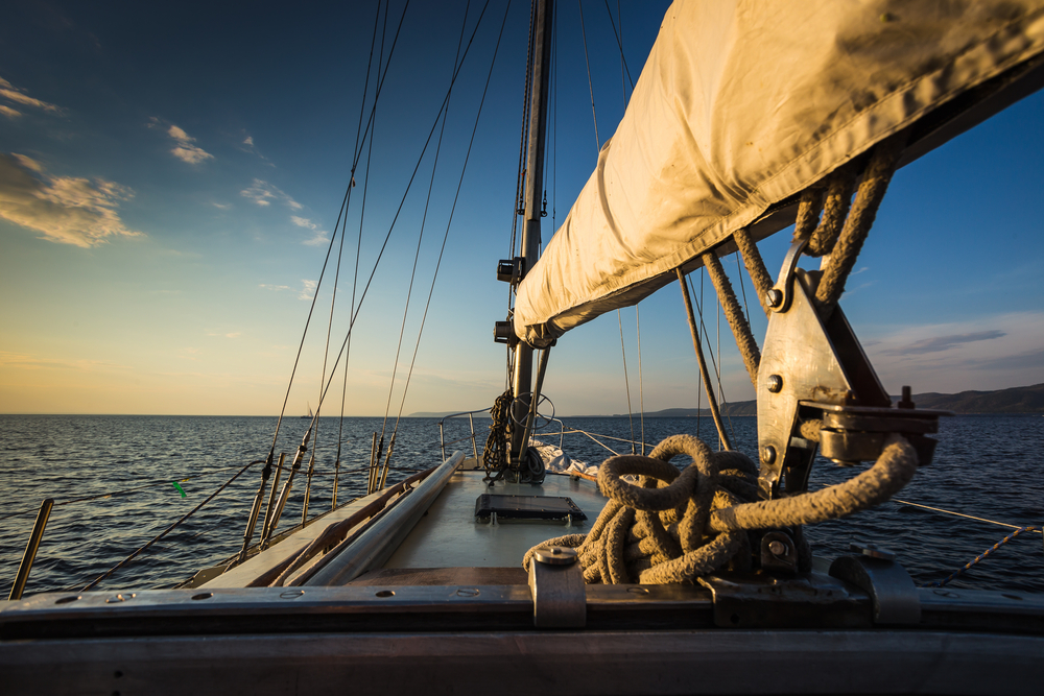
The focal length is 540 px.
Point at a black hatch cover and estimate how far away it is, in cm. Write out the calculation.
Position in the image: (526, 507)
Edges: (475, 505), (583, 510)
Span in pixels = √((583 − 475)² + (510 − 505)²) = 108 px
Physical span ≈ 48.0 cm
Depth = focal length × physical span ÷ span in pixels = 540 × 48.0 ÷ 108 = 240.0 cm
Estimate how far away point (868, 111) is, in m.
0.664
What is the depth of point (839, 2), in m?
0.635
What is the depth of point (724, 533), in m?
0.848
